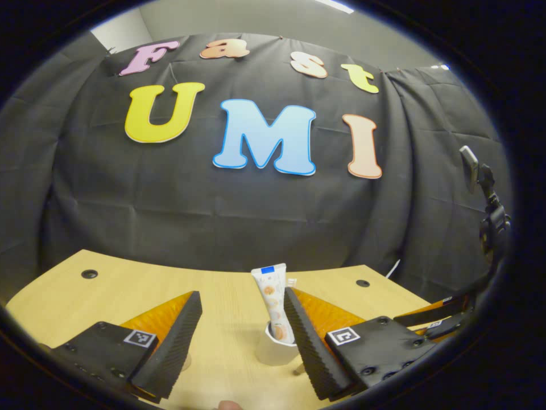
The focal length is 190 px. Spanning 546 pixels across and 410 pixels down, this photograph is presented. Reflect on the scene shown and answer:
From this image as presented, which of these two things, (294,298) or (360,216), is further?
(360,216)

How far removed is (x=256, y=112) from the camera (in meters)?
0.701

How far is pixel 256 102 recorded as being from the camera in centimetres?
70.2

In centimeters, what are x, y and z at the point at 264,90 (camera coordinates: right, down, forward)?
(-1.2, -61.7, 70.8)

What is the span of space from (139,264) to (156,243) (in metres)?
0.149

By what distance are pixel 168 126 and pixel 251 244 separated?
0.679 m

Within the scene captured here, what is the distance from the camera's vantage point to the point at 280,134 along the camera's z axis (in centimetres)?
73.3

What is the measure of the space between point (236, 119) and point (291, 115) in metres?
0.252

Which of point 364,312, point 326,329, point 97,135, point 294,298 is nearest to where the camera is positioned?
point 326,329

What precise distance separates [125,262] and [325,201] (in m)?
0.867

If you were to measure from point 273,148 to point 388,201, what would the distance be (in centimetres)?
72.9

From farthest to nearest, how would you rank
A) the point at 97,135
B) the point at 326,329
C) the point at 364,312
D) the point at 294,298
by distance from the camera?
1. the point at 97,135
2. the point at 364,312
3. the point at 294,298
4. the point at 326,329

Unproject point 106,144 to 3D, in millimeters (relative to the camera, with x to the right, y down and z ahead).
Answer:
(-729, -324, 516)

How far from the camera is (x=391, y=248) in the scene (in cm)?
96.0

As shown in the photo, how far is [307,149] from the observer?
769 millimetres

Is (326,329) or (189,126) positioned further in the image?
(189,126)

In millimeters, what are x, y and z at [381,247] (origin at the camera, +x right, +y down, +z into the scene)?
(664, 280, 932)

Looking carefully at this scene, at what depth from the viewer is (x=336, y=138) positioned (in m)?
0.798

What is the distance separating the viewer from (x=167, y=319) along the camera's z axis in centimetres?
8.1

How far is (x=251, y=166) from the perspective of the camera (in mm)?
713

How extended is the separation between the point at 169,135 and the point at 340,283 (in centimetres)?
95.6

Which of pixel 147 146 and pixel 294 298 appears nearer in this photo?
pixel 294 298

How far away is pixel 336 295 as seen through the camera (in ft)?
1.693
